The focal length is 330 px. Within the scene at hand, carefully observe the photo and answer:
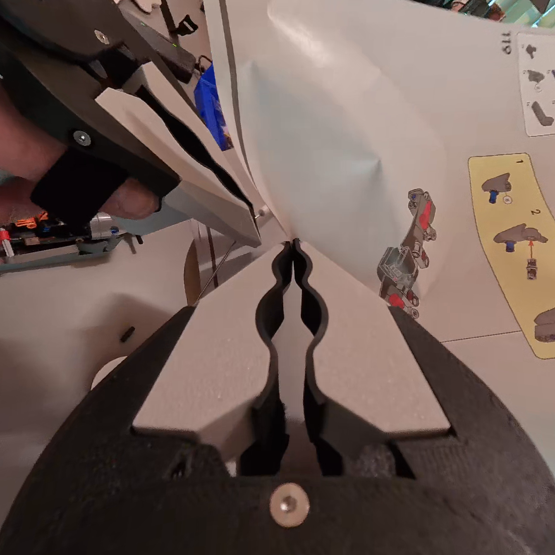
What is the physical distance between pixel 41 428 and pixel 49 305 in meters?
0.103

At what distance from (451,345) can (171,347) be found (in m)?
0.118

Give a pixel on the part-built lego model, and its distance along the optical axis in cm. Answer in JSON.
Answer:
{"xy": [3, 243], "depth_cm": 29.0}

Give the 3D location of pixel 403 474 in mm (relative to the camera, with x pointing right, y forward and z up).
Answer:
(22, 58, -35)

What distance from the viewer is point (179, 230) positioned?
1.397 ft

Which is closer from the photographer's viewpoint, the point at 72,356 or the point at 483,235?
the point at 483,235

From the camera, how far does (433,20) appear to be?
0.534 ft

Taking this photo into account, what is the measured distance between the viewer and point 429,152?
0.160 m

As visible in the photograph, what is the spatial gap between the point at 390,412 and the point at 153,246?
374 millimetres

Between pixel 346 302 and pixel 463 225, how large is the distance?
0.101 meters

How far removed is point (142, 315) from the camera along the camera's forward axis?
0.353 metres

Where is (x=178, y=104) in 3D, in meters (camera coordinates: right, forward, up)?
(-0.049, 0.170, 0.087)

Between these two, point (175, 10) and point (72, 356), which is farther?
point (175, 10)

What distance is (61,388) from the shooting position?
0.949ft

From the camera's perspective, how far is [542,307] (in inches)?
5.54

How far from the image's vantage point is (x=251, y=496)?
0.051 metres

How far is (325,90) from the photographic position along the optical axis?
0.483 feet
